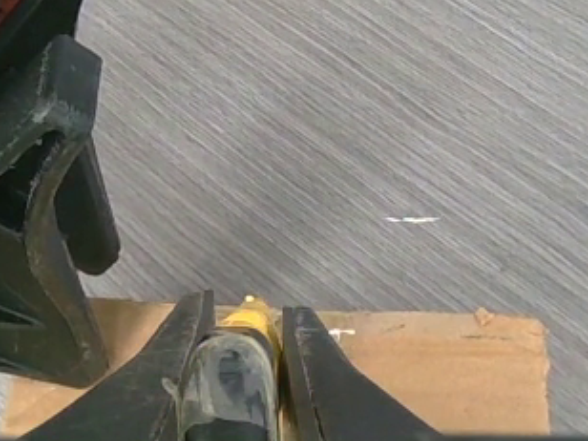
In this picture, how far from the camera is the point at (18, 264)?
16.9 cm
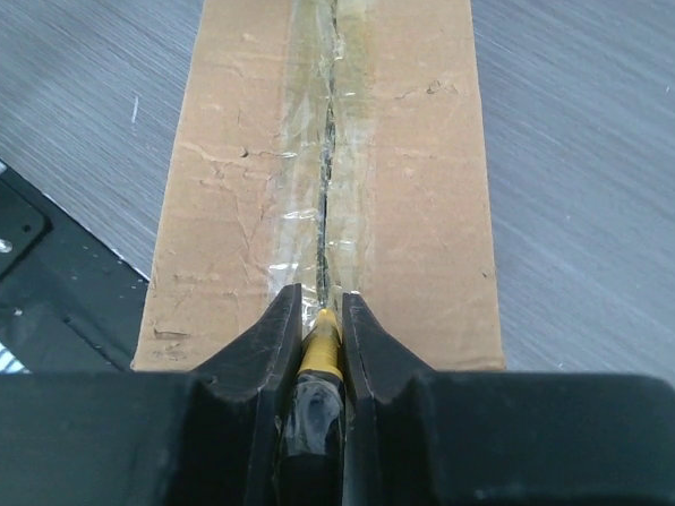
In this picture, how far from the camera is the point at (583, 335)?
32.1 cm
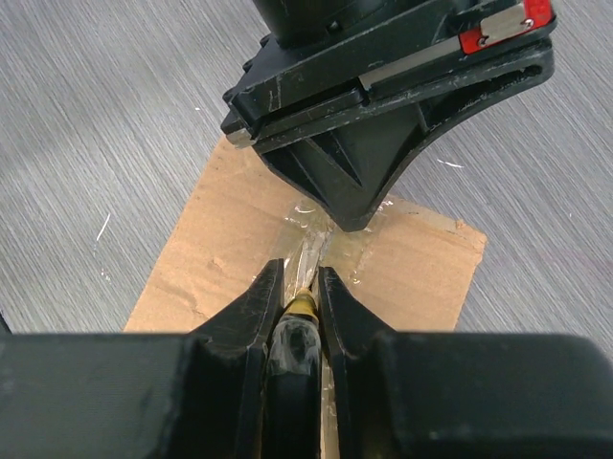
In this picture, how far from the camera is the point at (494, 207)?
31.7 cm
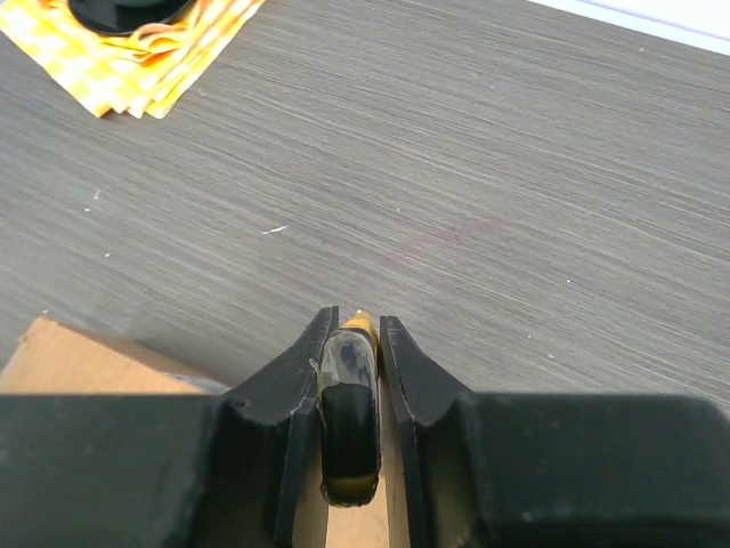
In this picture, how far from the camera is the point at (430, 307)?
37.0 cm
